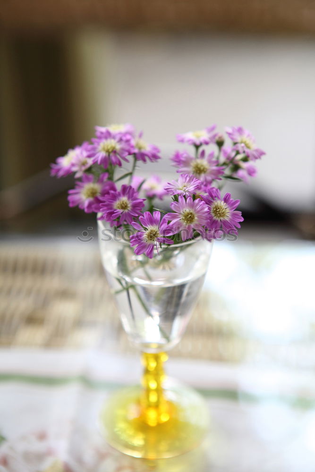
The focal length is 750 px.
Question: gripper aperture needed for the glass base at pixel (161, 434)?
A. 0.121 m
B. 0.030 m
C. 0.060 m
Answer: C. 0.060 m

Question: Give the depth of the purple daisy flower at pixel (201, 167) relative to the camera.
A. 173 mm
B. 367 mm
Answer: B. 367 mm

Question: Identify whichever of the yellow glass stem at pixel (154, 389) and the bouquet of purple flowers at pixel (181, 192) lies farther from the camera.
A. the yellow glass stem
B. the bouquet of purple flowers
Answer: A. the yellow glass stem

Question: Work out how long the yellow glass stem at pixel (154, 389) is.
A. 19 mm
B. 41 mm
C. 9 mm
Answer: B. 41 mm

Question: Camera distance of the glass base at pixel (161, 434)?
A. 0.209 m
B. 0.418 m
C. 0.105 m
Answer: B. 0.418 m

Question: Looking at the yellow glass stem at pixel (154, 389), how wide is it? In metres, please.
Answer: 0.011 m

